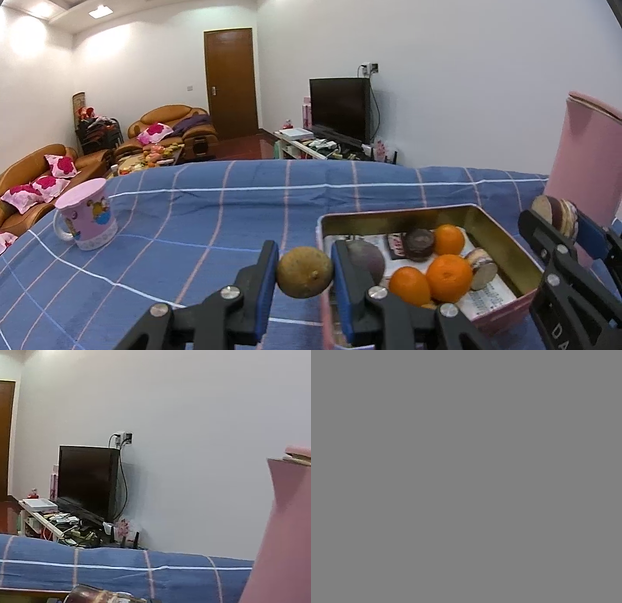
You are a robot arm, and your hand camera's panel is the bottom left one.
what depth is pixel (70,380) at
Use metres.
2.453 m.
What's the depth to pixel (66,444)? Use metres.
I'd estimate 2.417 m.
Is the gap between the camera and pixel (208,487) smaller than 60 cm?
Nope.
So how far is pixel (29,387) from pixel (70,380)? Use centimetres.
My estimate is 151.6 cm.
